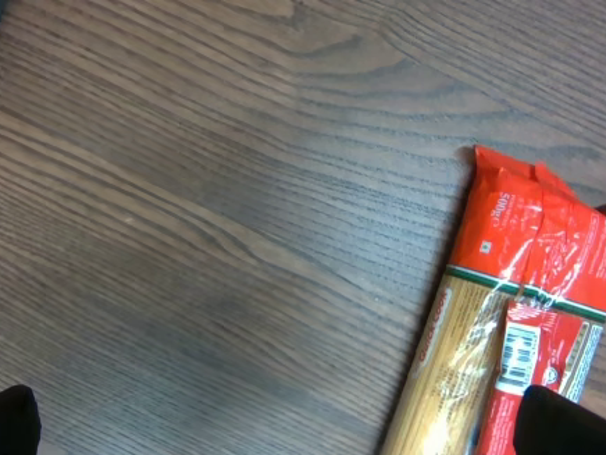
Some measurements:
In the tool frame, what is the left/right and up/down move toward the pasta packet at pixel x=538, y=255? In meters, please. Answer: Right by 0.129 meters; down by 0.024 meters
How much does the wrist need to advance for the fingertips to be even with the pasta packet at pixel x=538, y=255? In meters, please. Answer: About 0.122 meters
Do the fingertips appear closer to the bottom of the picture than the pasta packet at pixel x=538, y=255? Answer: Yes
